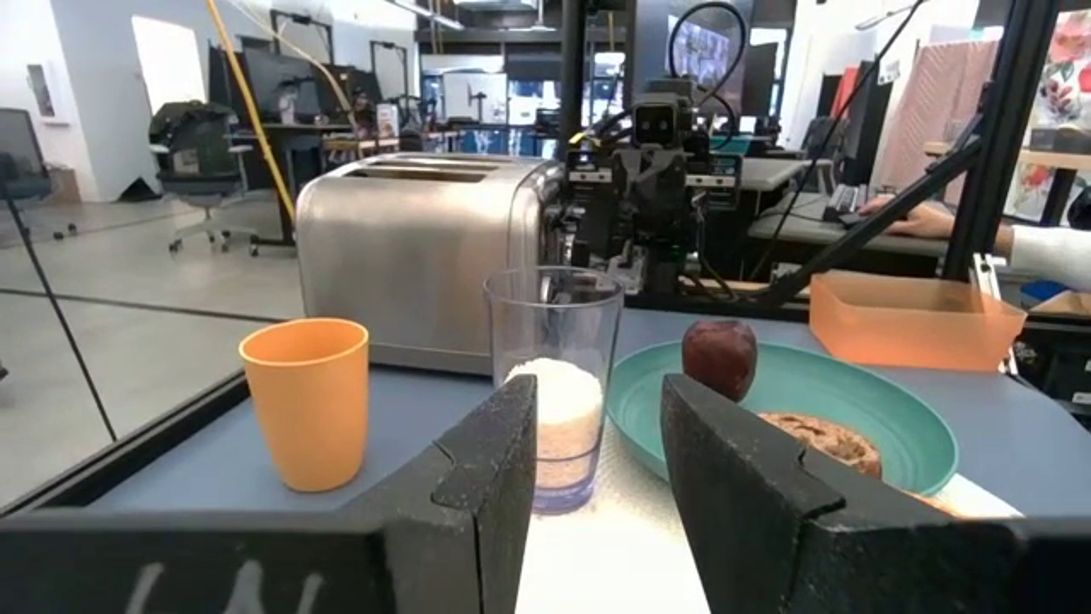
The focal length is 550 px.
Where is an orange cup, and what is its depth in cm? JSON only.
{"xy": [290, 398], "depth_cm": 34.9}
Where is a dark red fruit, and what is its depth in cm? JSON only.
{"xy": [718, 341], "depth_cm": 46.2}
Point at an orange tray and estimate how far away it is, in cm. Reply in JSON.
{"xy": [888, 321], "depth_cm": 60.0}
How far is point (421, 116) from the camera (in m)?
4.700
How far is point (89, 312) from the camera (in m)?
3.046
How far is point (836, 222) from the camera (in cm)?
103.5
